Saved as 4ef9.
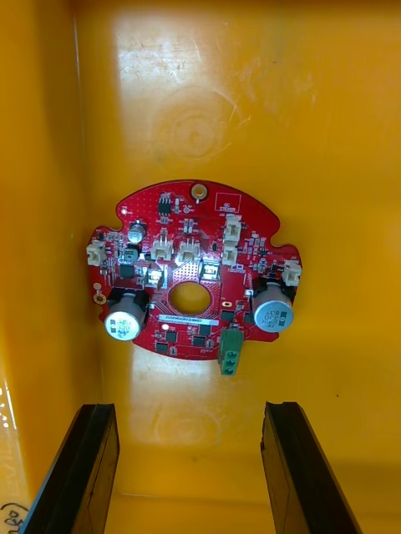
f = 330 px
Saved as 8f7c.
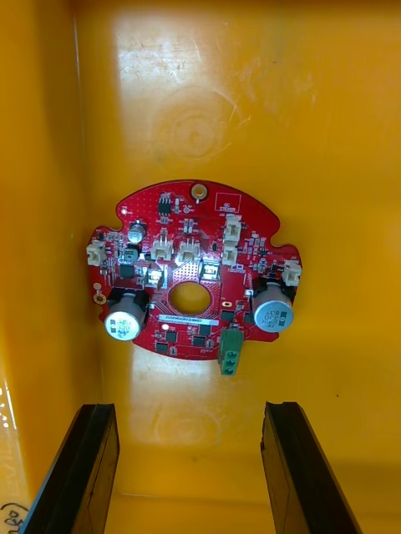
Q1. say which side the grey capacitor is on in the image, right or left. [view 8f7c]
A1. Right

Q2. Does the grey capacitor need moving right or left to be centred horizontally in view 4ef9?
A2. Left

